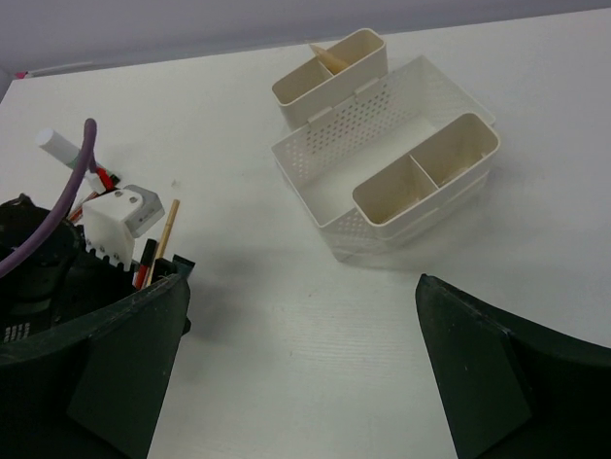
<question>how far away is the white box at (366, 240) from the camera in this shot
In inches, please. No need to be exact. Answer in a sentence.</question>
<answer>The range from the camera to the white box at (366, 240) is 15 inches.</answer>
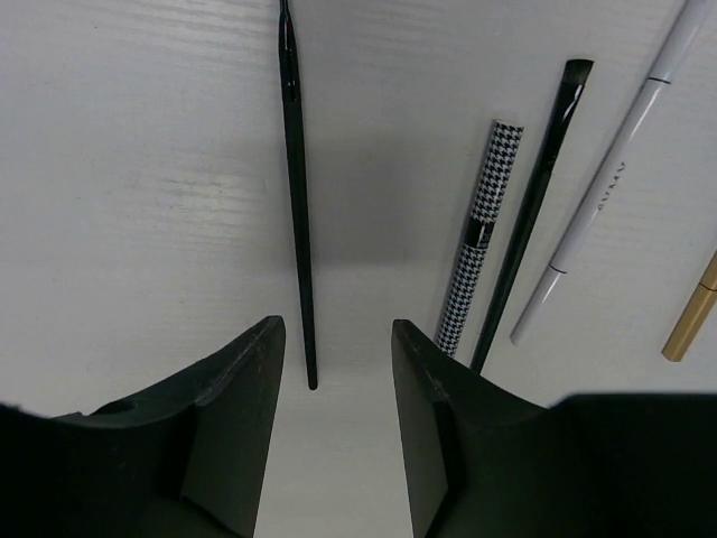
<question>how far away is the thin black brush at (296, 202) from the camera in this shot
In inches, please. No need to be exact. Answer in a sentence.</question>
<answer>The range from the camera to the thin black brush at (296, 202) is 6 inches.</answer>
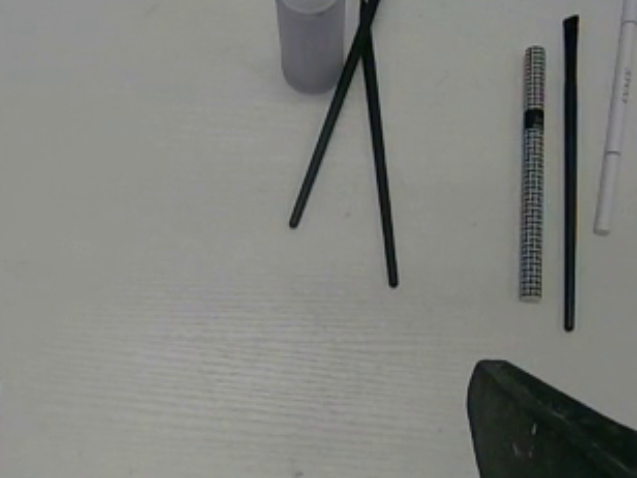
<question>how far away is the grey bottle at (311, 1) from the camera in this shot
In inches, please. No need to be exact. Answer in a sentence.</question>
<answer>The range from the camera to the grey bottle at (311, 1) is 13 inches.</answer>
